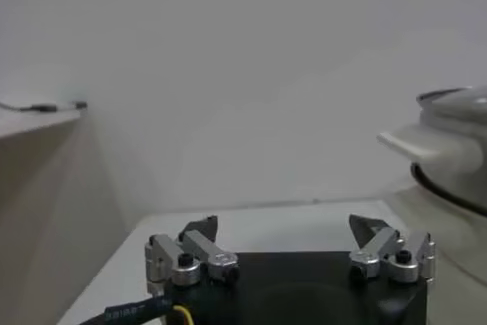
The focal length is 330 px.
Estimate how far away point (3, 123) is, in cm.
43.7
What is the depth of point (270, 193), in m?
0.63
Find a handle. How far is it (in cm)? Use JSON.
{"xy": [438, 149], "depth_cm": 22.7}
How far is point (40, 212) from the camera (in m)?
0.63
